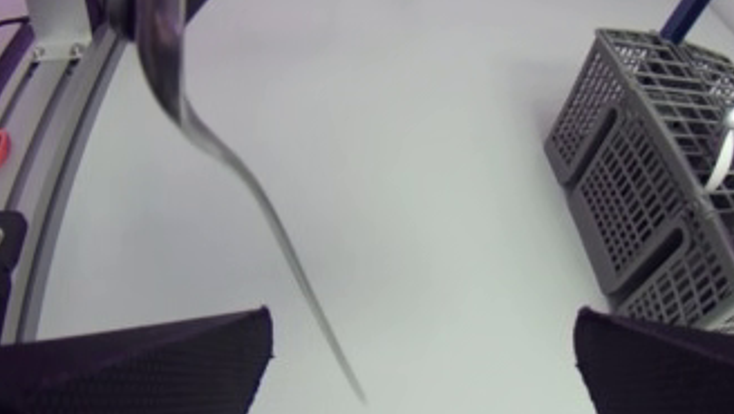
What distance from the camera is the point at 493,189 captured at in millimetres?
372

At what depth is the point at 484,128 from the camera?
41.2 centimetres

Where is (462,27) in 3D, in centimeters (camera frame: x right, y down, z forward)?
(9.7, -18.9, 50.6)

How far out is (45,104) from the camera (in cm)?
32.0

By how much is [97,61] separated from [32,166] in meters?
0.115

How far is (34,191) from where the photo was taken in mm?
275

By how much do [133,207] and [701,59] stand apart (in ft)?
1.418

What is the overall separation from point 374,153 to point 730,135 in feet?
0.805

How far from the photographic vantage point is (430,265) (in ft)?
1.065

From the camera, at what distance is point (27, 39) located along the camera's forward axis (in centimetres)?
41.2

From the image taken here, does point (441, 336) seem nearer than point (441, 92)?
Yes

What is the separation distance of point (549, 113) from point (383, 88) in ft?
0.502

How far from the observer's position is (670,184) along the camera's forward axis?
0.255 meters

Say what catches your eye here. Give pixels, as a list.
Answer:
- spoon (260, 198)

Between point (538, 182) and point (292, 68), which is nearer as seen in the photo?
point (538, 182)

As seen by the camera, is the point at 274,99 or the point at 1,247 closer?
the point at 1,247

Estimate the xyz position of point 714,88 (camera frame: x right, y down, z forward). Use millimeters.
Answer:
(245, -84, 293)

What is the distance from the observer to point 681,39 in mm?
315
